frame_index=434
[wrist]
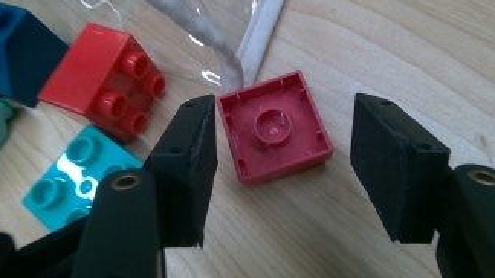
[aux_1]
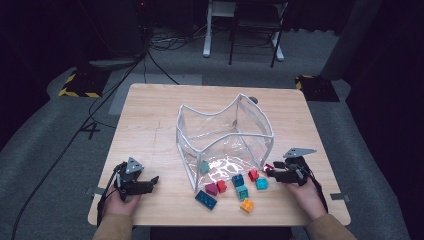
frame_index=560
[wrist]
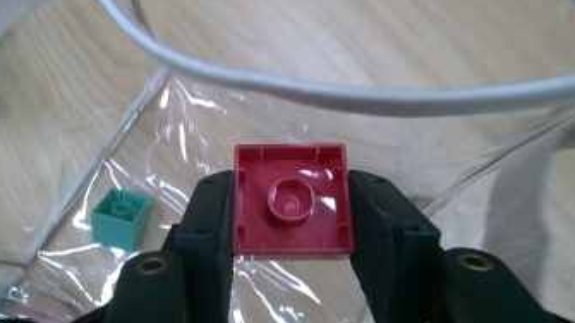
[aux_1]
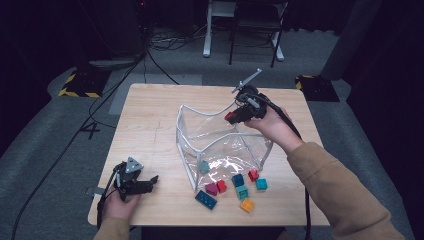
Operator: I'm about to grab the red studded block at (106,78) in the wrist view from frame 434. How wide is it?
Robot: About 0.035 m.
